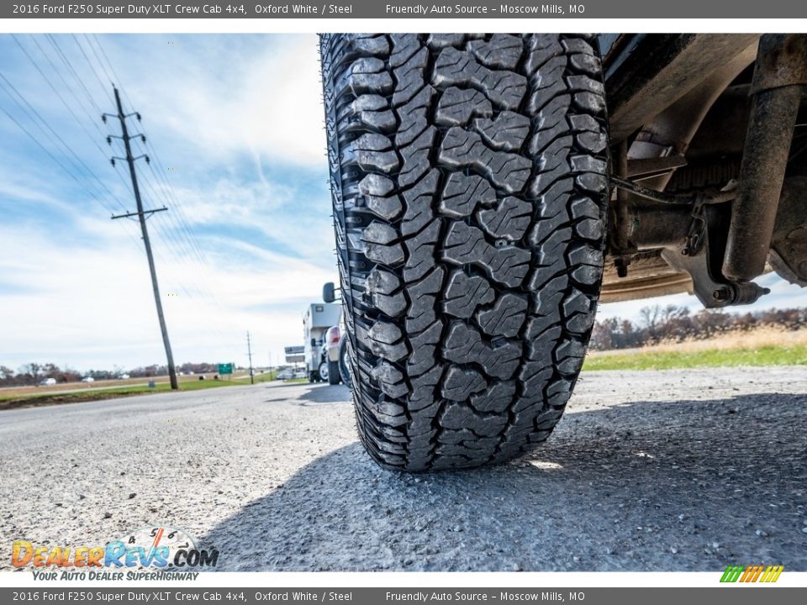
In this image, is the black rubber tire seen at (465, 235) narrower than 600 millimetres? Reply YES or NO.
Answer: YES
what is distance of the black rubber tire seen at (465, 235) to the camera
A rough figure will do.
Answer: approx. 547 millimetres
